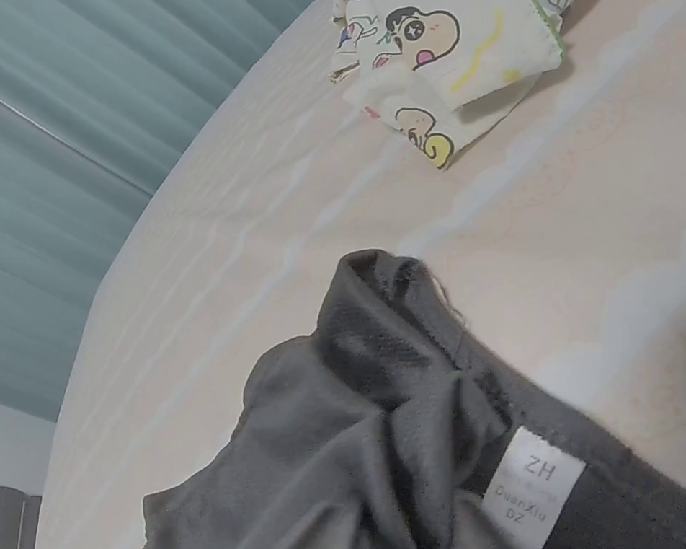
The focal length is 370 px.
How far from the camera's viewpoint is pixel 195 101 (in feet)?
4.35

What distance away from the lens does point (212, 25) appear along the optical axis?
119.2cm

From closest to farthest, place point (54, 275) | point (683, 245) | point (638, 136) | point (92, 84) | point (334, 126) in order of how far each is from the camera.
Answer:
1. point (683, 245)
2. point (638, 136)
3. point (334, 126)
4. point (92, 84)
5. point (54, 275)

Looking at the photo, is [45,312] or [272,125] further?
[45,312]

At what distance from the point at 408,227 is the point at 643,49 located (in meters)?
0.12

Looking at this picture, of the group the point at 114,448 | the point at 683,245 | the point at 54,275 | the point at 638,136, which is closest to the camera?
the point at 683,245

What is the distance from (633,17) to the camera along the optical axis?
11.6 centimetres

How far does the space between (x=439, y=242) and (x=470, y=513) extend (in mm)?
94

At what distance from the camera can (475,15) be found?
0.13 meters

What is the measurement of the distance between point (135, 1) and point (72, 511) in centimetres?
146.2

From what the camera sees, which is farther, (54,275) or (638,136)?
(54,275)

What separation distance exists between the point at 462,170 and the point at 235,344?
158 millimetres

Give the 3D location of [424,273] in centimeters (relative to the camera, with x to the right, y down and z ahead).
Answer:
(2.8, 0.0, 12.7)

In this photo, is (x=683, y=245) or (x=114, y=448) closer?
(x=683, y=245)

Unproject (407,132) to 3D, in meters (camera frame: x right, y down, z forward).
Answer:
(0.030, -0.067, 0.170)

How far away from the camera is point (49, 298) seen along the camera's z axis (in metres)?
1.58

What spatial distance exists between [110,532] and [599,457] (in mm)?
361

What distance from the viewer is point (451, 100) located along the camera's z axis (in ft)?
0.46

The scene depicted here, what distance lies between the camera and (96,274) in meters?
1.60

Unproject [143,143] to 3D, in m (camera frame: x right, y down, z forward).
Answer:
(-0.785, -0.510, 1.351)

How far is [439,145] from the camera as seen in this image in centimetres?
15.4

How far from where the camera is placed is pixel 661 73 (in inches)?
3.80

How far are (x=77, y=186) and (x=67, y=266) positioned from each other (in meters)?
0.40
